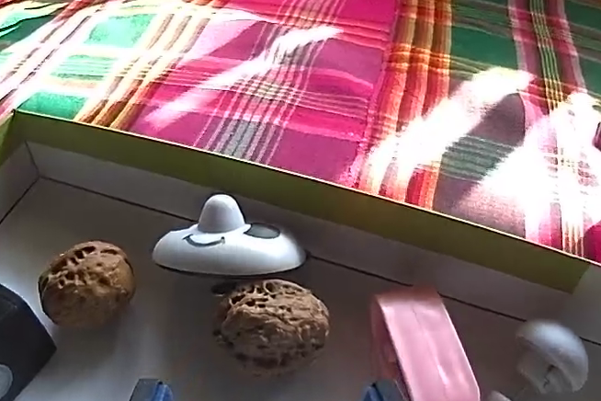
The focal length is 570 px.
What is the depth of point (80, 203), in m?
0.208
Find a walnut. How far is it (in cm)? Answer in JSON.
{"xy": [84, 285], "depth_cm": 15.8}
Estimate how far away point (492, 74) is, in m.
0.252
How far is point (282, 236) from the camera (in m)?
0.159
